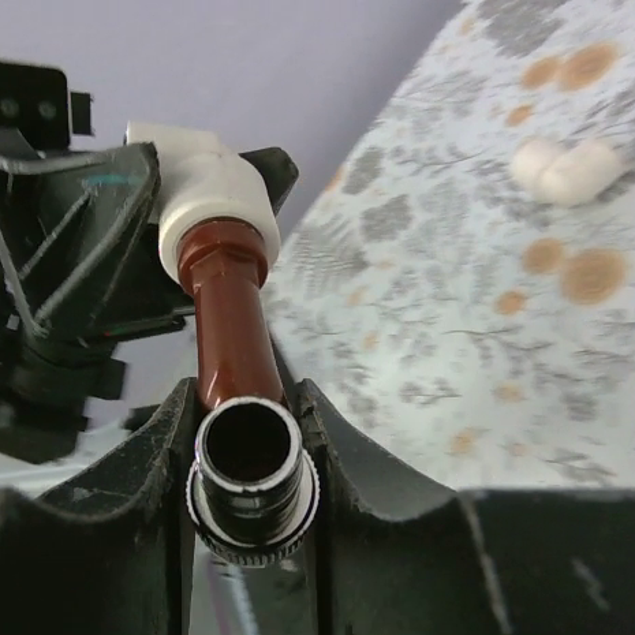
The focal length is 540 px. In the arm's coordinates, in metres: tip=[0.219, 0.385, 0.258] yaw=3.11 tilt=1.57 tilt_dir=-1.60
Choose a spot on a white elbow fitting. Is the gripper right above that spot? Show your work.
White elbow fitting: pixel (209, 183)
Going straight down, the gripper lands at: (611, 555)
Offset right in the image ≈ 0.018 m, after correcting for the viewing angle (in raw pixels, the point is left of the landing spot)
Offset up in the image ≈ 0.049 m
Image right, in the arm's axes = (cos(yaw), sin(yaw)) = (cos(3.11), sin(3.11)) = (-1.000, 0.032)
Image up, in the arm's axes = (-sin(yaw), cos(yaw)) = (-0.032, -1.000)
Move = offset right × image right + offset up × image up = 0.018 × (-1.000, 0.032) + 0.049 × (-0.032, -1.000) = (-0.020, -0.048) m
Goal = tip + move = (0.219, 0.385) + (-0.020, -0.048) = (0.199, 0.337) m
Distance to move = √((-0.020)² + (-0.048)²) = 0.052 m
Lined up (within 0.02 m)? 0.052 ≥ 0.02, so no
